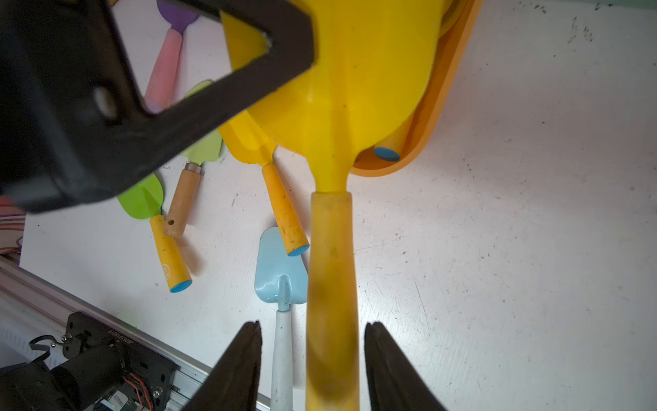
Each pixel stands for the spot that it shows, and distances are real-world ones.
What's the as-the-crow-flies distance from pixel (525, 65) to pixel (557, 259)?
Answer:
Approximately 181 millimetres.
Distance of the table seen at (498, 248) from the lens?
Answer:
It's roughly 237 millimetres from the lens.
How far is pixel (326, 115) away from the blue shovel seen at (280, 263)?
Answer:
roughly 214 millimetres
How far does the camera sit from pixel (326, 115)?
Answer:
Pixel (326, 115) sits about 95 millimetres away.
What's the depth to pixel (557, 259)?
Answer:
Looks like 226 millimetres.
